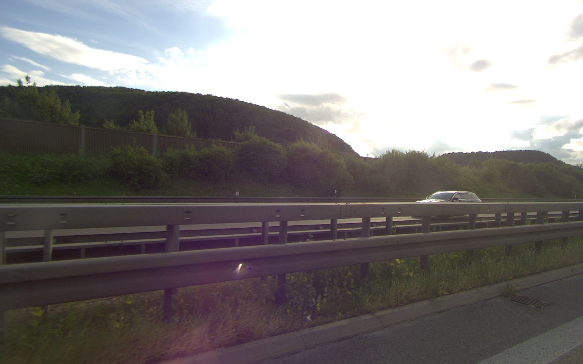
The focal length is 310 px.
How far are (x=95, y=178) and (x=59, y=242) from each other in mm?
20442

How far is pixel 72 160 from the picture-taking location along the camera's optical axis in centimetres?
2012

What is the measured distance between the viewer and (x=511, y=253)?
670 cm

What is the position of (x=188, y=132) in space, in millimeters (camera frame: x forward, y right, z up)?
(30457, -9881, 4522)

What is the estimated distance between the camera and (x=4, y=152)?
20.1 metres

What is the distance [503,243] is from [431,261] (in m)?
2.32

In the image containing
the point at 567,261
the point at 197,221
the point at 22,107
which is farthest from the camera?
the point at 22,107

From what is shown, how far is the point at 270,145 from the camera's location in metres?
28.5

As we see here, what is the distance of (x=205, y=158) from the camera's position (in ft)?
83.3

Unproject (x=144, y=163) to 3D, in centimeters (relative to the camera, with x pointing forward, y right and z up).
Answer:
(2220, -1028, 125)

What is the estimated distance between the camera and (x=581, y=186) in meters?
65.3

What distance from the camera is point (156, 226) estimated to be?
3.13m

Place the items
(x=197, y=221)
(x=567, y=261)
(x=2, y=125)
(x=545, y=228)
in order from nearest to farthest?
(x=197, y=221) → (x=567, y=261) → (x=545, y=228) → (x=2, y=125)

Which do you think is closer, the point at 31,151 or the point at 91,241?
the point at 91,241

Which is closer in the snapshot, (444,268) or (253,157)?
(444,268)

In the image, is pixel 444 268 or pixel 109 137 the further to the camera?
pixel 109 137

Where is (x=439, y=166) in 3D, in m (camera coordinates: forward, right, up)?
(39.67, 18.65, 1.88)

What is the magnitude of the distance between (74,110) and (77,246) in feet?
93.4

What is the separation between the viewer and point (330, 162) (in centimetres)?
2970

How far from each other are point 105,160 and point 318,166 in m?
17.2

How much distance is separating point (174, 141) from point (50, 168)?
911cm

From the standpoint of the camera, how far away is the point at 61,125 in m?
23.2

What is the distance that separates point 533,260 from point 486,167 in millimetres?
51674
